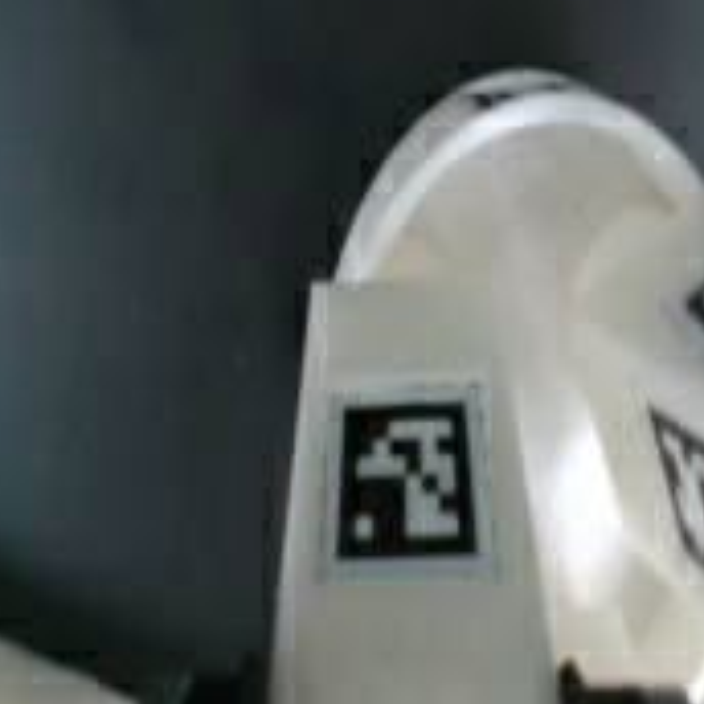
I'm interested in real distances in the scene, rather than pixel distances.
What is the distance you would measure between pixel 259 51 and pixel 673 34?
0.328ft

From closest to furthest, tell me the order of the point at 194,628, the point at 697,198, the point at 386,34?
the point at 697,198, the point at 386,34, the point at 194,628

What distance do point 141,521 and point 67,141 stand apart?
0.198 feet

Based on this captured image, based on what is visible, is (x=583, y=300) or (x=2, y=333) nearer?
(x=583, y=300)

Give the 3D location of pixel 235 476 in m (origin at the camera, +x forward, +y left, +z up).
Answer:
(0.179, 0.032, -0.019)

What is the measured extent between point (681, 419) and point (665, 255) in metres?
0.03

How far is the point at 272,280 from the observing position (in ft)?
0.55

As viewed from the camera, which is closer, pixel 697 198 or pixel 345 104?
pixel 697 198

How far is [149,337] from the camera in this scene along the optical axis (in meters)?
0.17

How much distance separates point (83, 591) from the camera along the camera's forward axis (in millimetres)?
186

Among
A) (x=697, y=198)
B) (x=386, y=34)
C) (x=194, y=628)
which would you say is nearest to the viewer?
(x=697, y=198)

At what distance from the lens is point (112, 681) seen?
191 millimetres

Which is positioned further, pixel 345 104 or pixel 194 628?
pixel 194 628

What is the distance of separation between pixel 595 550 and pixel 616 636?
0.01m

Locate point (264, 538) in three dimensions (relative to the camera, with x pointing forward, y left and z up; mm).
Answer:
(182, 25, -30)

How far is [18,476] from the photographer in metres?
0.18

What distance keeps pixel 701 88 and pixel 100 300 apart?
0.507 ft

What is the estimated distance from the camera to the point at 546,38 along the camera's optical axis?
0.16 metres

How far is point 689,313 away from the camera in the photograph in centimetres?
11.5

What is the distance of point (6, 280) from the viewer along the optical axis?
170 mm

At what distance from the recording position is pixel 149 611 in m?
0.19

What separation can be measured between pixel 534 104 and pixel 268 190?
67 mm

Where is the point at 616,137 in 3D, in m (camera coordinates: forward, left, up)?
(0.139, -0.057, 0.026)
